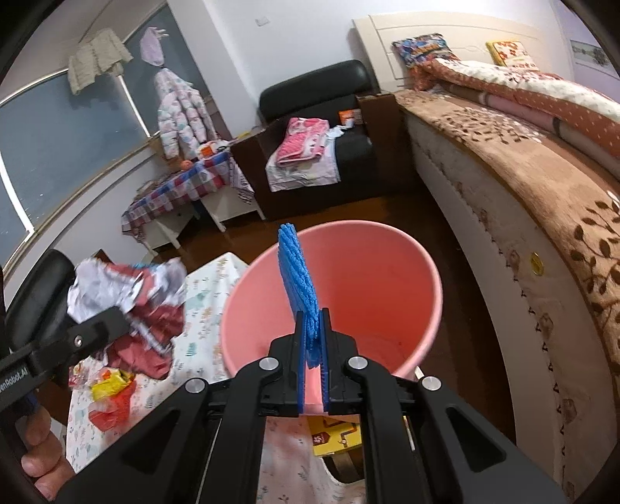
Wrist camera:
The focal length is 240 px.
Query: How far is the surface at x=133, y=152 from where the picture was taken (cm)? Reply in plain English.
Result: Looks like 166.3 centimetres.
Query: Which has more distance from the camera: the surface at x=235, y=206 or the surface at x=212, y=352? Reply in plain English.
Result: The surface at x=235, y=206 is further.
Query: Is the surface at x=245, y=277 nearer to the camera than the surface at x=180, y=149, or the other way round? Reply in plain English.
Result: The surface at x=245, y=277.
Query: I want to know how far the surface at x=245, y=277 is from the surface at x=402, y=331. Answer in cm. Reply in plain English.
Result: Estimated: 23.5 centimetres.
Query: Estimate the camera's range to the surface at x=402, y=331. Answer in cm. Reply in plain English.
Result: Maybe 32.4 centimetres.
